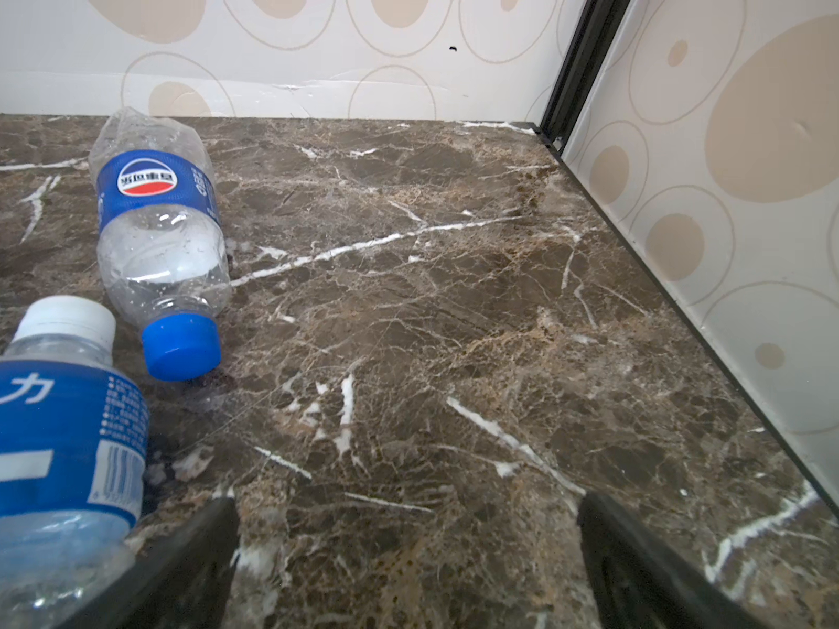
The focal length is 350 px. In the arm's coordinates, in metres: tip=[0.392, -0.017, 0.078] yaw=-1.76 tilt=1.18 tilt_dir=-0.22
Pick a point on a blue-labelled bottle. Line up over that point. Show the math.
Blue-labelled bottle: at (15, 446)
Spot straight below the gripper: (391, 554)
Gap right in the image ≈ -0.110 m
Gap up in the image ≈ 0.015 m
Image right, in the arm's axes = (cos(yaw), sin(yaw)) = (cos(-1.76), sin(-1.76)) = (-0.188, -0.982)
Image up, in the arm's axes = (-sin(yaw), cos(yaw)) = (0.982, -0.188)
Move = gap right × image right + gap up × image up = -0.110 × (-0.188, -0.982) + 0.015 × (0.982, -0.188) = (0.035, 0.105) m
Target = tip + move = (0.392, -0.017) + (0.035, 0.105) = (0.427, 0.088) m
Distance to move = √(0.035² + 0.105²) = 0.111 m
Lined up already (within 0.02 m)? 0.111 ≥ 0.02, so no
